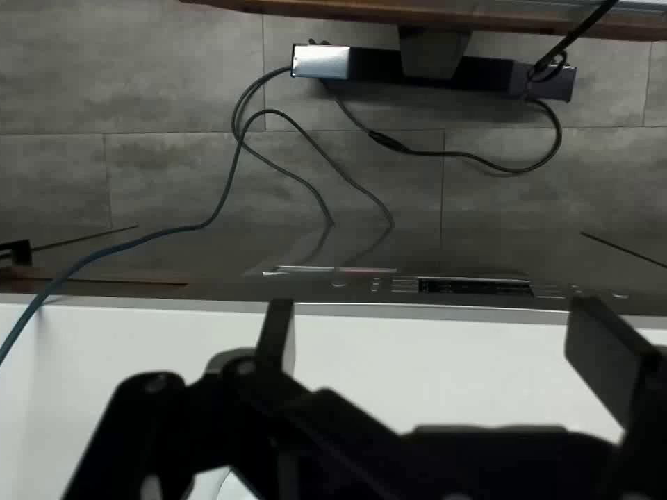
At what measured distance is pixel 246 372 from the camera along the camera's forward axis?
4.44 inches

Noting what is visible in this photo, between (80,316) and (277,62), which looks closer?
(80,316)

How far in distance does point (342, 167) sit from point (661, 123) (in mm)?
906

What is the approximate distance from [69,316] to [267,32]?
4.111 ft

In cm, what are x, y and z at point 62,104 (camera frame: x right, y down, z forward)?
(-89.5, -48.2, 169.9)

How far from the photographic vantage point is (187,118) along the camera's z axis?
1.629 metres

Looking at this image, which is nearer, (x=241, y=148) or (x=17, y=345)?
(x=17, y=345)

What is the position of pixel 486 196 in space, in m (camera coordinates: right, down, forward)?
(0.454, -0.160, 1.513)

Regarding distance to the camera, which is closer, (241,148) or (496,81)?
(496,81)

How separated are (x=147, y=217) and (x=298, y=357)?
4.454 feet

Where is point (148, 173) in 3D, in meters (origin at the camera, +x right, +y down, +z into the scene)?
(-0.607, -0.252, 1.680)

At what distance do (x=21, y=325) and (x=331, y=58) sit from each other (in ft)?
3.894

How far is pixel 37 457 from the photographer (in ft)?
1.836

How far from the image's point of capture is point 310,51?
1.478m

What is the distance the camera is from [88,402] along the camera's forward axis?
53.7cm

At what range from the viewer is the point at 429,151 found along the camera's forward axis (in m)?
1.524

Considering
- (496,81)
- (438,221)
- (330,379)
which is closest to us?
(330,379)

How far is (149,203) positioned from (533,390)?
1.494 meters

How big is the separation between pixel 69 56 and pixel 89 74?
0.087 meters

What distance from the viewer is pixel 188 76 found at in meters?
1.609

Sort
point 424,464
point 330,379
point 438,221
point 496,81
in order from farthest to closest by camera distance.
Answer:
point 438,221
point 496,81
point 330,379
point 424,464

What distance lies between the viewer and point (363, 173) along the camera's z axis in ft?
5.123

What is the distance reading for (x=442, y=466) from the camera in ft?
0.253
